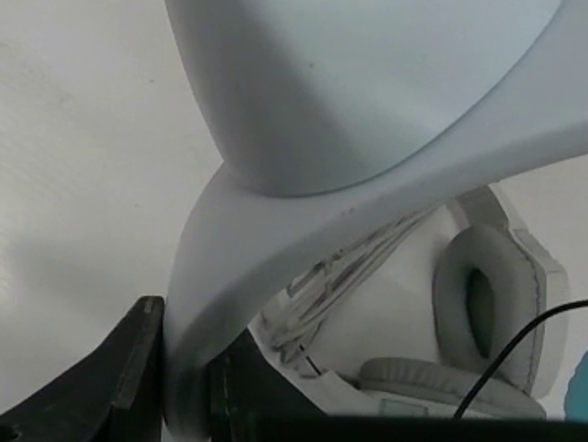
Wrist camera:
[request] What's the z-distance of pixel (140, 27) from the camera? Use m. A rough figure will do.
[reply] I'd say 0.41m.
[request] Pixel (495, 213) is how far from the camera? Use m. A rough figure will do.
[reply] Its depth is about 0.46m.
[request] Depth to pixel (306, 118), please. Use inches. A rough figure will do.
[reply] Somewhere near 4in.
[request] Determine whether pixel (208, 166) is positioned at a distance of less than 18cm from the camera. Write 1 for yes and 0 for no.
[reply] 0
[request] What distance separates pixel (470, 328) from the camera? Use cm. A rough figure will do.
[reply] It's about 46cm away.
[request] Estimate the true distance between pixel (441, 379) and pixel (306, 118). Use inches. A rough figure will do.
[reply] They're about 13in apart.
